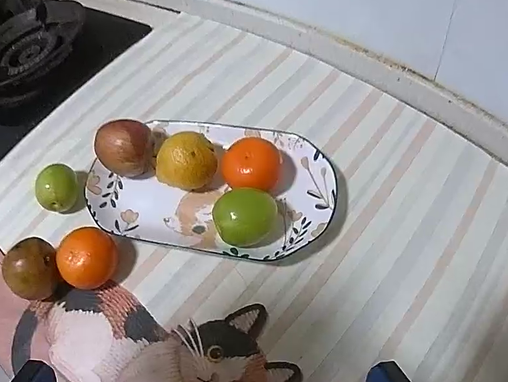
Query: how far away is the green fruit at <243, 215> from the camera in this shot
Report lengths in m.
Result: Depth: 0.371 metres.
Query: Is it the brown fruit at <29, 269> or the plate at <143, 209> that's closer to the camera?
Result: It's the brown fruit.
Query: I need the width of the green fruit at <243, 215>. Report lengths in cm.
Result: I'd say 5.8 centimetres.
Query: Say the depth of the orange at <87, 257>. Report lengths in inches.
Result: It's about 15.3 inches away.
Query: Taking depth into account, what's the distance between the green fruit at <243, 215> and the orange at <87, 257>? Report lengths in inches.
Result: Best guess: 6.1 inches.
